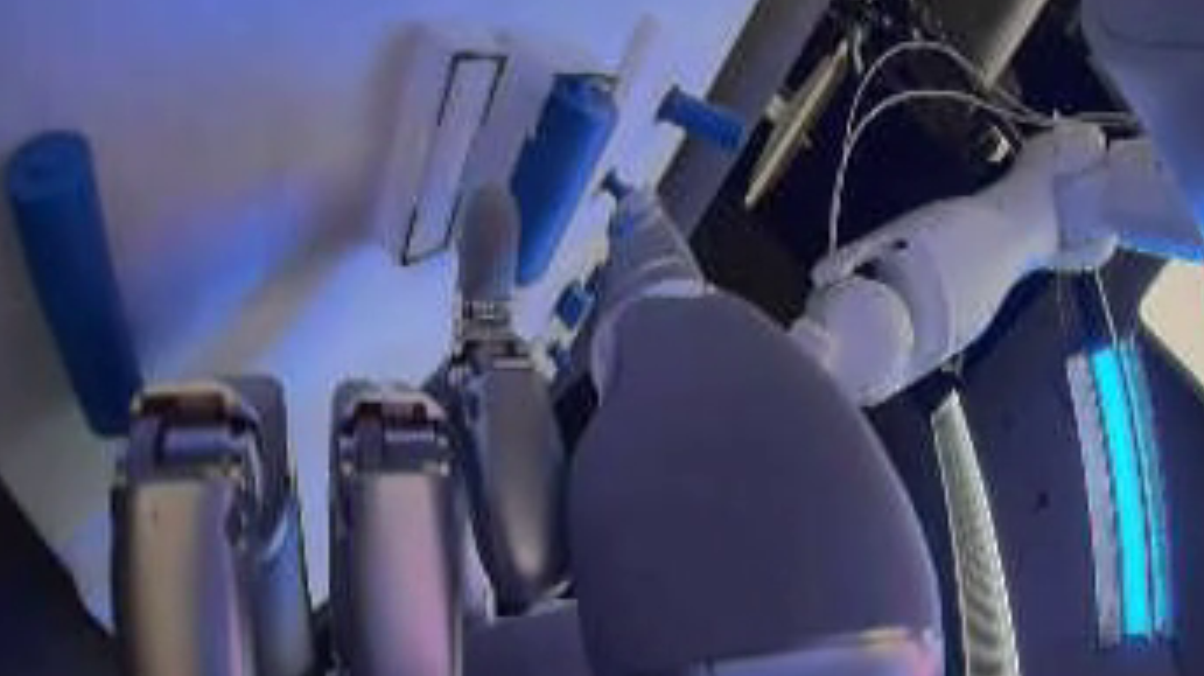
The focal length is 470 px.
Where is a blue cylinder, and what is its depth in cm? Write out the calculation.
Position in the image: (551, 176)
Opposite edges: (520, 162), (583, 192)
Apparent size = sqrt((583 - 520)^2 + (192 - 162)^2) = 70 px
Real size ≈ 2.2 cm
Distance = focal length * real size / apparent size = 470 * 2.2 / 70 = 14.8 cm
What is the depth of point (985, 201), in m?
0.33
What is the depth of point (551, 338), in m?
0.35
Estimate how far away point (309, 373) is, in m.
0.14
